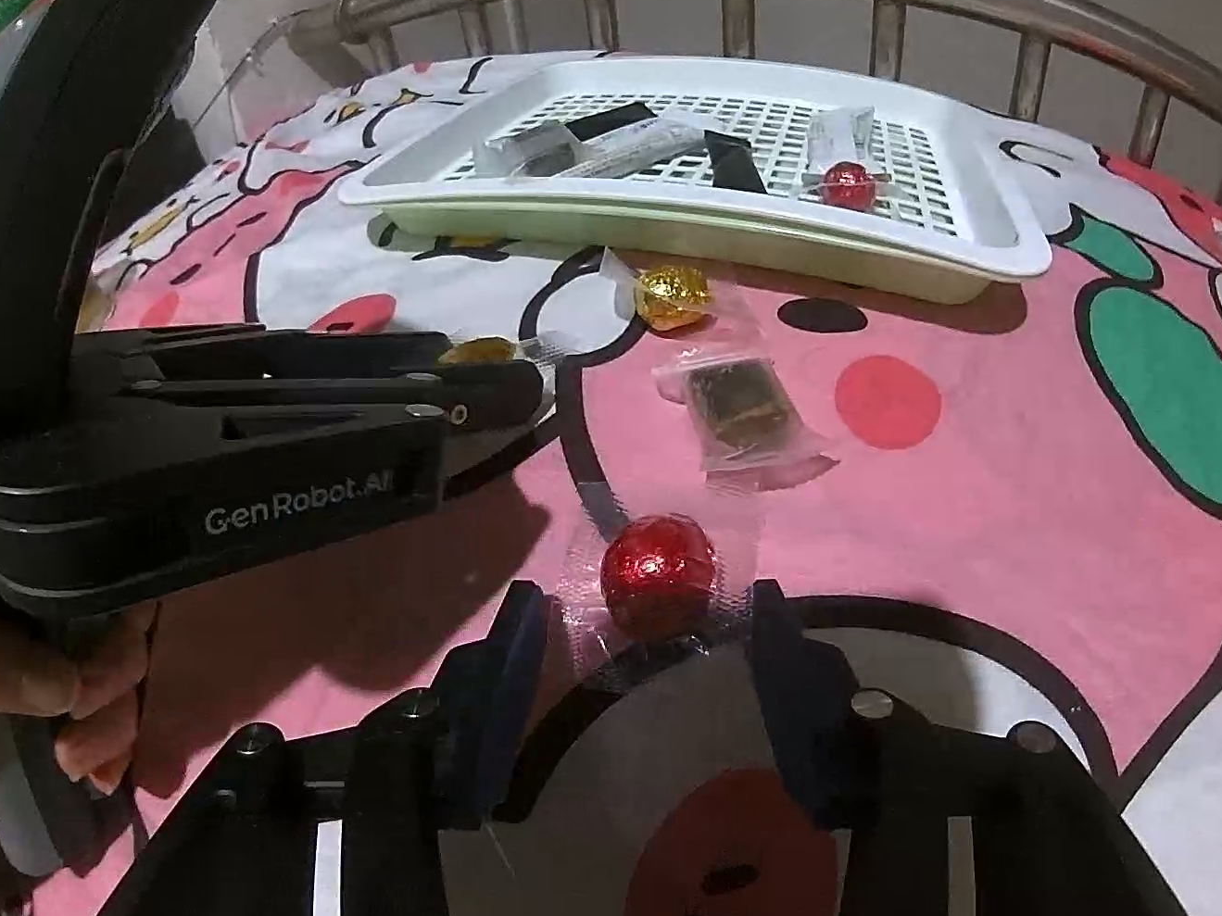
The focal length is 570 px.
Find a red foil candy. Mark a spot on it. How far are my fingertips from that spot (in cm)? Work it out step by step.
Where the fingertips would meet: at (641, 607), depth: about 12.9 cm
Red foil candy: at (657, 582), depth: about 11.4 cm
Ahead = object depth - fingertip depth = 11.4 - 12.9 = -1.5 cm
Right of the fingertips: about 0.3 cm
Down from the fingertips: about -1.0 cm
Distance = sqrt(ahead^2 + right^2 + down^2) = sqrt((-1.5)^2 + 0.3^2 + (-1.0)^2) = 1.8 cm
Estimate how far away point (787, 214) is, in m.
0.169
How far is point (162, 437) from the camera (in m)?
0.072
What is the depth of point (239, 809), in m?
0.051
